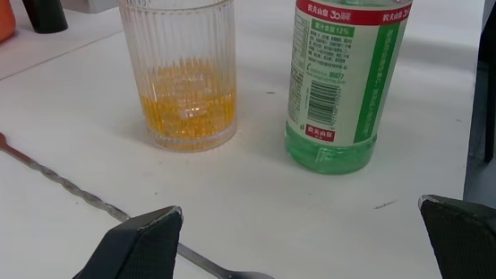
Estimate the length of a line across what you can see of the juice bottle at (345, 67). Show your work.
Physical size ≈ 5.7 cm
Edges: (291, 63), (392, 72)
Size in the image = sqrt((392 - 291)^2 + (72 - 63)^2) = 101 px
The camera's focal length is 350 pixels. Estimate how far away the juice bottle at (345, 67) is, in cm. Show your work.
Distance from the camera = focal length * physical size / size in the image = 350 * 5.7 / 101 = 19.8 cm
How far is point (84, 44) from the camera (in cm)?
39.1
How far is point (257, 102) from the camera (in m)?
0.30
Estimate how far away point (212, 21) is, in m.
0.20
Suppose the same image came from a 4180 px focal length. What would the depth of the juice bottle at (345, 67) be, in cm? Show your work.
Distance from the camera = focal length * physical size / size in the image = 4180 * 5.7 / 101 = 235.9 cm
